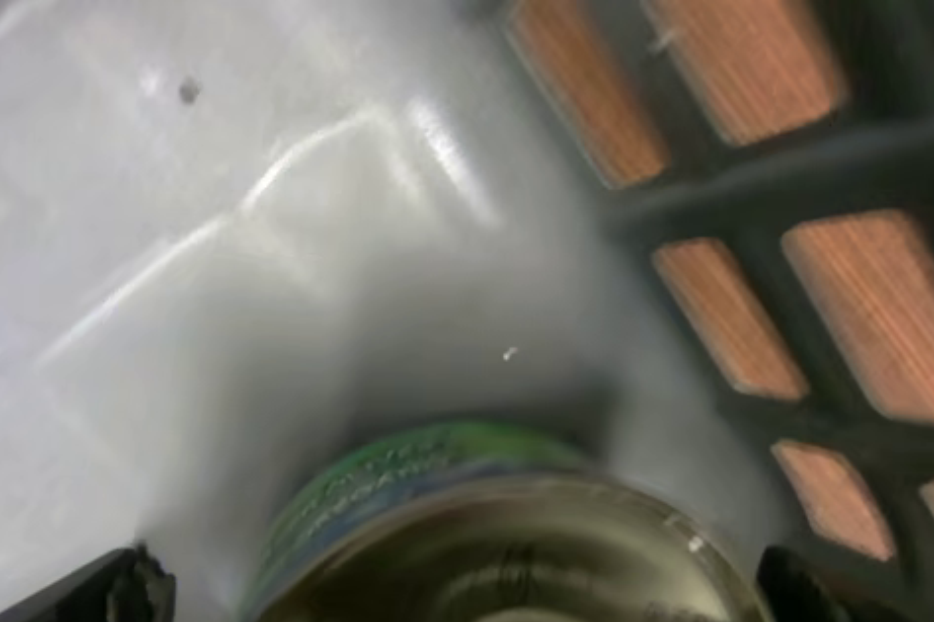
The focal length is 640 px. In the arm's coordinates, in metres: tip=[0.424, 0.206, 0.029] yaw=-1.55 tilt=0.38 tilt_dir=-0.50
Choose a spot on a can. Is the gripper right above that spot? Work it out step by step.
Can: pixel (461, 553)
Going straight down, the gripper lands at: (444, 583)
Gap right in the image ~ -0.003 m
Gap up in the image ~ 0.014 m
Image right, in the arm's axes = (cos(yaw), sin(yaw)) = (cos(-1.55), sin(-1.55)) = (0.021, -1.000)
Image up, in the arm's axes = (-sin(yaw), cos(yaw)) = (1.000, 0.021)
Move = gap right * image right + gap up * image up = -0.003 * (0.021, -1.000) + 0.014 * (1.000, 0.021) = (0.014, 0.003) m
New position = tip + move = (0.424, 0.206) + (0.014, 0.003) = (0.438, 0.209) m
Length of the move = sqrt(0.014**2 + 0.003**2) = 0.014 m
Lined up (within 0.02 m)? 0.014 < 0.02, so yes
